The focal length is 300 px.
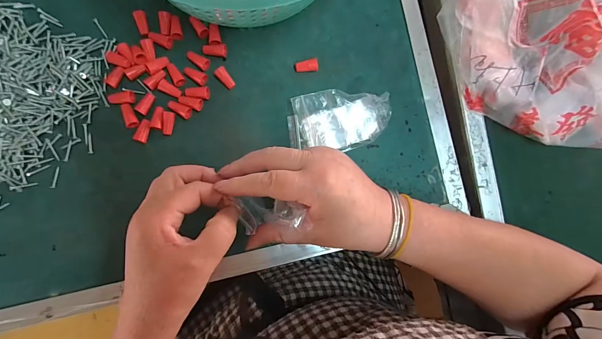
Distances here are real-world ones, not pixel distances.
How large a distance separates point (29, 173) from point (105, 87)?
0.109m

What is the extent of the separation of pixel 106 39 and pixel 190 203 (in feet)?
0.681

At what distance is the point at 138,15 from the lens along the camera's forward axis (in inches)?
11.87

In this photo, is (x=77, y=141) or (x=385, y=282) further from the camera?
(x=385, y=282)

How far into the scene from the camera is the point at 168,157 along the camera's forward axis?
11.99 inches

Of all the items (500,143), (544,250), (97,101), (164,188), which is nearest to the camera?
(164,188)

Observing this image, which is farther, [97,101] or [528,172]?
[528,172]

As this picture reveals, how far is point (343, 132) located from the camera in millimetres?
316

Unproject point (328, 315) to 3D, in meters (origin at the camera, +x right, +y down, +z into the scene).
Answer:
(0.026, 0.140, 0.291)

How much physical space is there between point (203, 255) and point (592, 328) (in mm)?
287

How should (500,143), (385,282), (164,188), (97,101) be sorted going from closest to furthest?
(164,188) < (97,101) < (500,143) < (385,282)

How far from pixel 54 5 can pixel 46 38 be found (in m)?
0.036

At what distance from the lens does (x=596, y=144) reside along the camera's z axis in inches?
13.16

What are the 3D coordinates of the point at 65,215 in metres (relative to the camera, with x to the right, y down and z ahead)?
(-0.229, 0.044, 0.290)

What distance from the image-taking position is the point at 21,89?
0.916 feet

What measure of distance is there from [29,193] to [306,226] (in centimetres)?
27.1

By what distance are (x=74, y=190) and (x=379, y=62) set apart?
13.40 inches

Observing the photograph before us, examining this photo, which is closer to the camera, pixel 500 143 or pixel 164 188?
pixel 164 188

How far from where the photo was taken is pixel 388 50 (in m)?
0.339

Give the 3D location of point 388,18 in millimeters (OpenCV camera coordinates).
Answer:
(98, -169, 341)

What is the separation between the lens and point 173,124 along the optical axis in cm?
30.1

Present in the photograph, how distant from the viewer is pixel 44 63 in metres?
0.288

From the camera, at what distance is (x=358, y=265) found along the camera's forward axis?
16.65 inches
